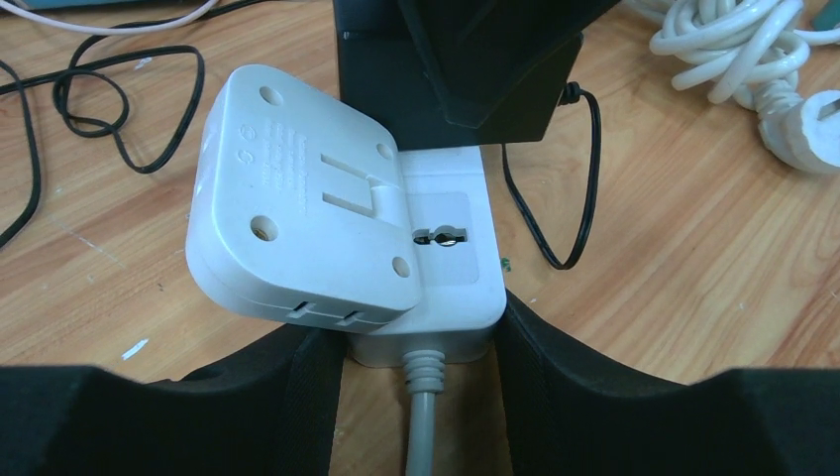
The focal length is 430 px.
Counting pixel columns from the left edge, does the white plastic USB socket block at (x=449, y=283) sit in a lower-numbered column than the white rounded-square plastic adapter at (x=297, y=193)?
A: no
B: yes
=> A: no
Would the white plastic USB socket block at (x=449, y=283) have to shift left in the image to move horizontally toward the white rounded-square plastic adapter at (x=297, y=193)?
A: no
B: yes
=> B: yes
